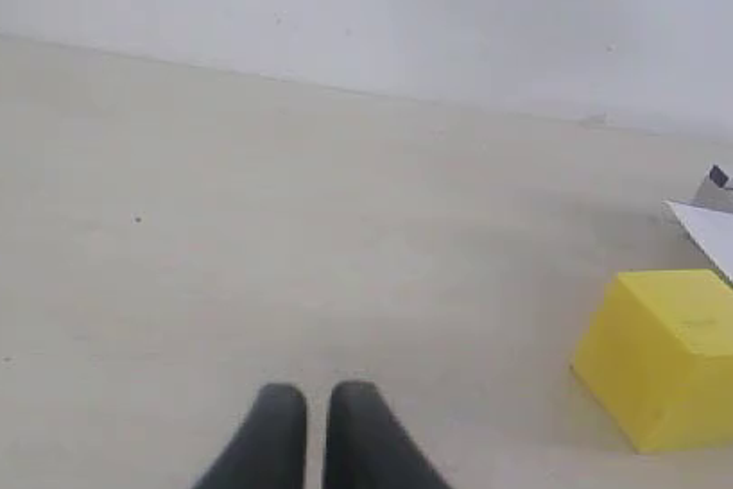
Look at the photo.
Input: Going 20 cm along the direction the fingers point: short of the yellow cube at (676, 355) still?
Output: Yes.
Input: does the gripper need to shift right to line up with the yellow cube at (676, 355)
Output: Yes.
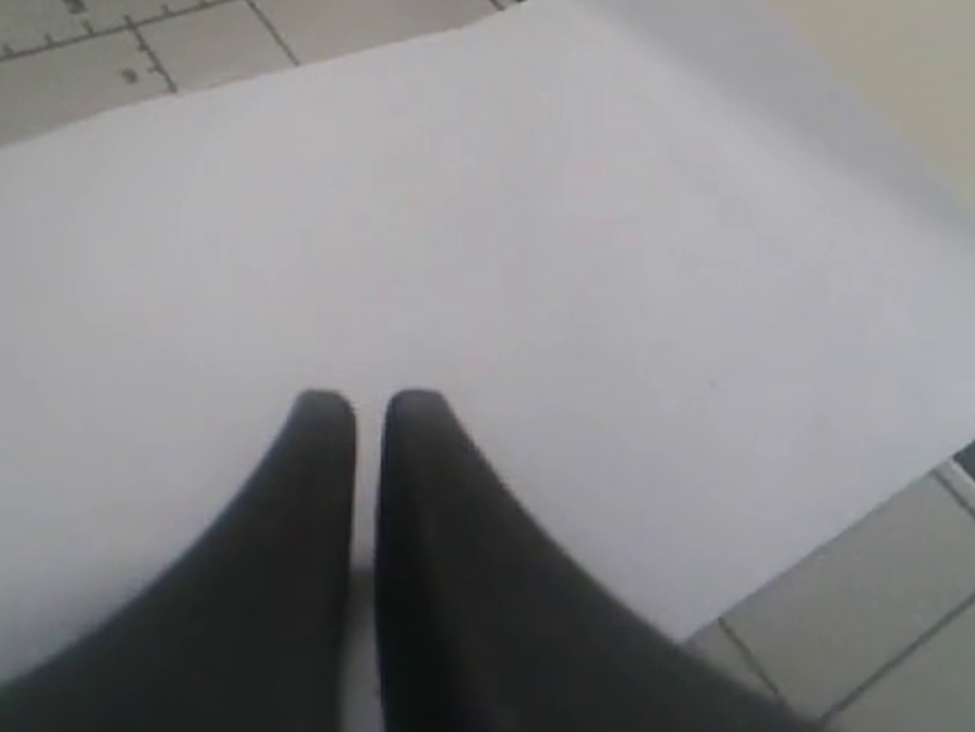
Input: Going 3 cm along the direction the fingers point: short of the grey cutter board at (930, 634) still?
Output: No.
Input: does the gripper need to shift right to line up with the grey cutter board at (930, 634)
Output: Yes.
